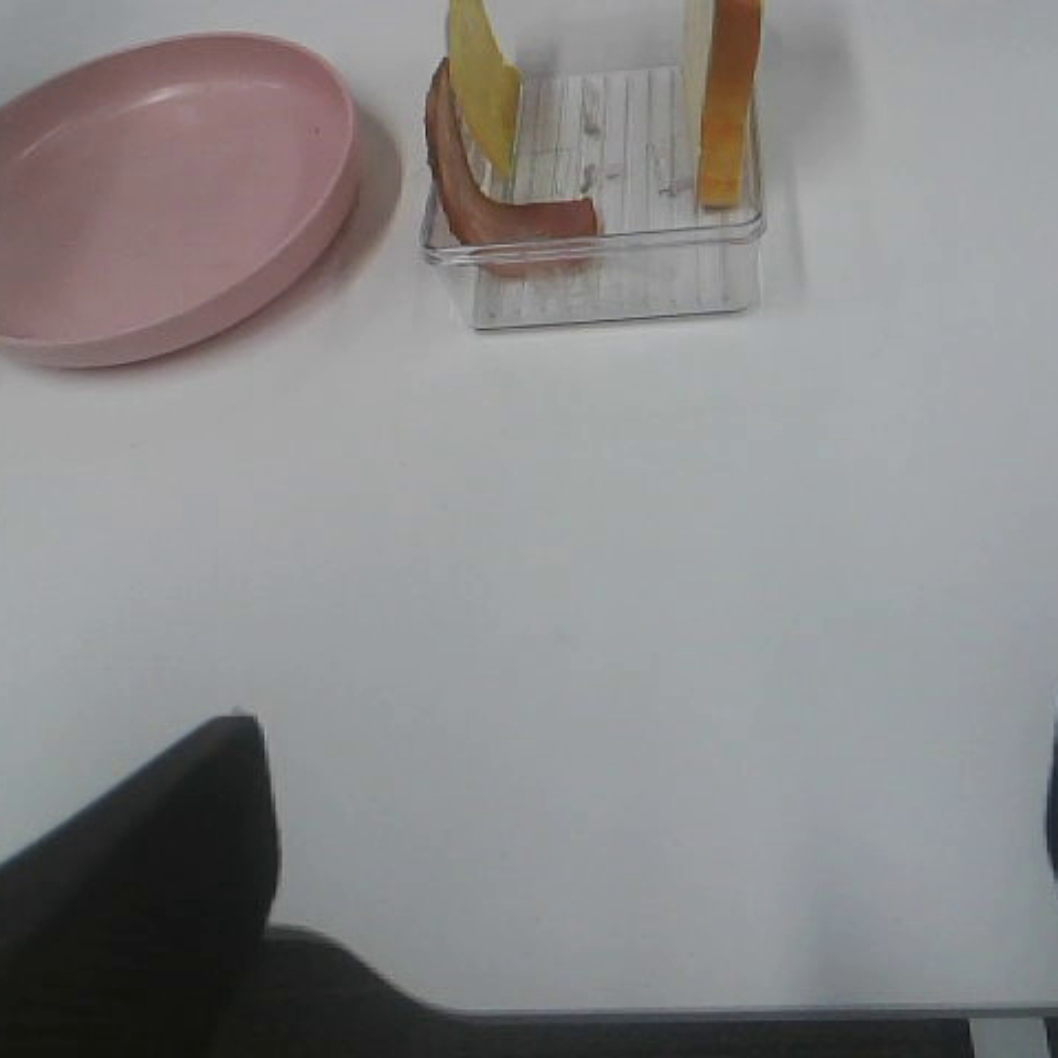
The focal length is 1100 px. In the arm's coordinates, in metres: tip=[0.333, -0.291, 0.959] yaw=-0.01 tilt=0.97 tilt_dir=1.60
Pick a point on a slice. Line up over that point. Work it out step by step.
Slice: at (726, 45)
Spot straight below the gripper: below the image
Offset right in the image: about 0.029 m
Offset up in the image: about 0.334 m
Image right, in the arm's axes = (cos(yaw), sin(yaw)) = (cos(-0.01), sin(-0.01)) = (1.000, -0.010)
Image up, in the arm's axes = (-sin(yaw), cos(yaw)) = (0.010, 1.000)
Move = offset right * image right + offset up * image up = 0.029 * (1.000, -0.010) + 0.334 * (0.010, 1.000) = (0.032, 0.334) m
New position = tip + move = (0.333, -0.291) + (0.032, 0.334) = (0.365, 0.043) m
Length of the move = sqrt(0.032^2 + 0.334^2) = 0.336 m
Lined up to begin with (within 0.02 m)? 0.336 >= 0.02, so no
